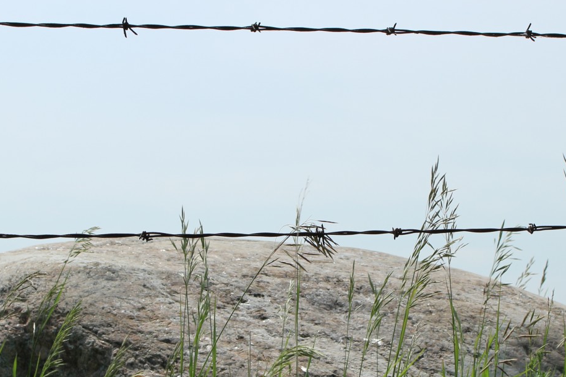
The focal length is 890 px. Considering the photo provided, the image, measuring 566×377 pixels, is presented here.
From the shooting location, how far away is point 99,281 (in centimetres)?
365

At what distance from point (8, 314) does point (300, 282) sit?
1253mm

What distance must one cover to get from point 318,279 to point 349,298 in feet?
2.89

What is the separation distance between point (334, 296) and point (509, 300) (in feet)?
3.07

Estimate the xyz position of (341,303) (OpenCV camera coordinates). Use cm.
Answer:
(26, 50, 383)

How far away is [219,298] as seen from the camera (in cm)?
372

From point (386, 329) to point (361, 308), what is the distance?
191mm

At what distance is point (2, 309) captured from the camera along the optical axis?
353 cm

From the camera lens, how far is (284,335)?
3465mm

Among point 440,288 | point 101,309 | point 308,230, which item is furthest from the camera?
point 440,288

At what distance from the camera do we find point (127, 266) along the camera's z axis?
3809mm

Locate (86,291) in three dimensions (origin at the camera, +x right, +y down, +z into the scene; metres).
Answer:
(-0.79, 0.42, 3.59)

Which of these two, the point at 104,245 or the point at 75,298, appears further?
the point at 104,245

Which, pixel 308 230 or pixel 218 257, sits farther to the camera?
pixel 218 257

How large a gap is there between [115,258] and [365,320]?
1148mm

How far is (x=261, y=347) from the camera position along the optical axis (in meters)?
3.40

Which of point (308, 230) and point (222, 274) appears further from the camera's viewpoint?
point (222, 274)

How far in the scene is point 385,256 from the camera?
4.83 meters

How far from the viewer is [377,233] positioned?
9.00ft

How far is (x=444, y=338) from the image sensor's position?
3624mm

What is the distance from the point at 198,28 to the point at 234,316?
135cm

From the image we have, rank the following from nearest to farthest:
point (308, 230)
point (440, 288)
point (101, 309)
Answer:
point (308, 230)
point (101, 309)
point (440, 288)

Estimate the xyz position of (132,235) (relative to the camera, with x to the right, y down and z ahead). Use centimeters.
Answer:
(-45, 14, 267)
